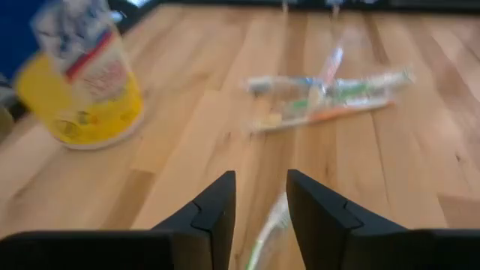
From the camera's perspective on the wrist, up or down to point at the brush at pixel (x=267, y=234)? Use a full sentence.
For the jaws to point directly at the brush at pixel (x=267, y=234), the camera frame direction is down.
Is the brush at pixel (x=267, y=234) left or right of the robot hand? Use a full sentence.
Compared with the jaws, the brush at pixel (x=267, y=234) is off to the right.
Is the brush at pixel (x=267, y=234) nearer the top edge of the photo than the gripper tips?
No.
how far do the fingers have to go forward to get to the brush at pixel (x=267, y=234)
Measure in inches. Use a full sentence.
Moving straight along its axis, the tool tip reaches the level of the brush at pixel (x=267, y=234) after 2.6 inches.
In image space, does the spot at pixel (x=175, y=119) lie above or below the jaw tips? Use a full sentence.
The spot at pixel (x=175, y=119) appears above the jaw tips in the photo.
